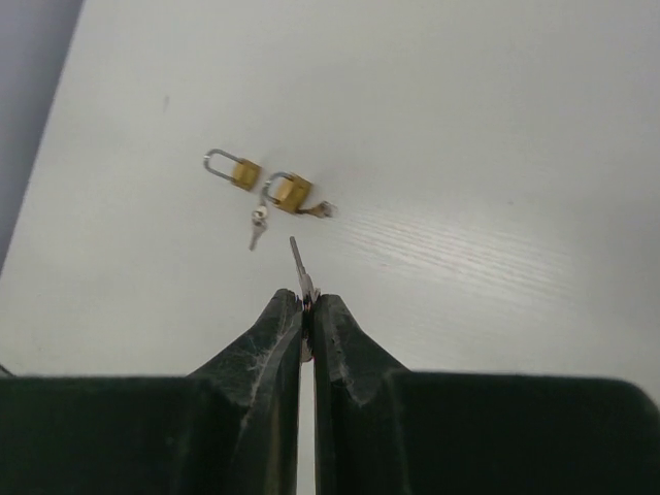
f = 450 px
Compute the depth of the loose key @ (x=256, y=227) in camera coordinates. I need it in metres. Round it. 0.47 m
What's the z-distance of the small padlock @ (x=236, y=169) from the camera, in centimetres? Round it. 46 cm
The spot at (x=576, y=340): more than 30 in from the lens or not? no
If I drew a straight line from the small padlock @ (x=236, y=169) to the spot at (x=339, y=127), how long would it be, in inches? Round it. 5 in
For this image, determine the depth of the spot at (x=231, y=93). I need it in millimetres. 515 mm
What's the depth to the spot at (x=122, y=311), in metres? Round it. 0.55 m
